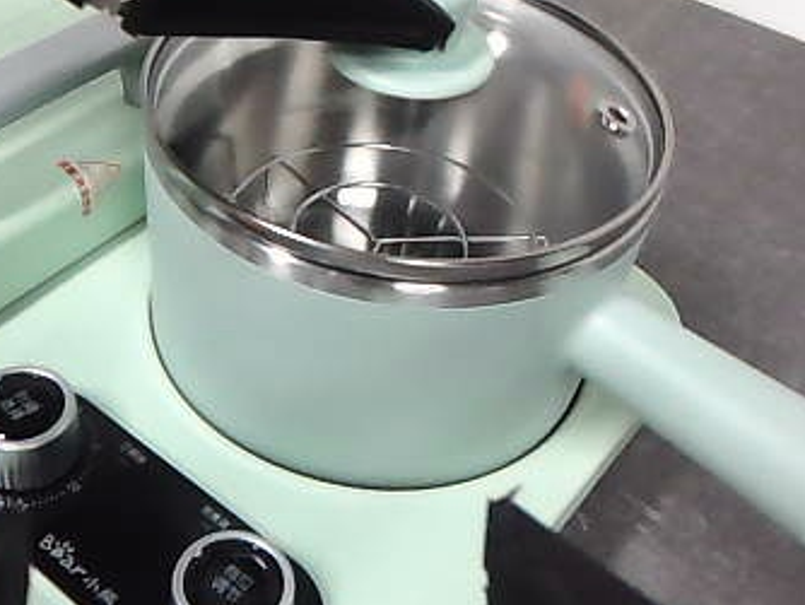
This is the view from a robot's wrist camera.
To grasp the lid near (562, 66), the jaws have to slide right.
To line the gripper up with the lid near (562, 66) in its own frame, it must move 1.0 centimeters up.
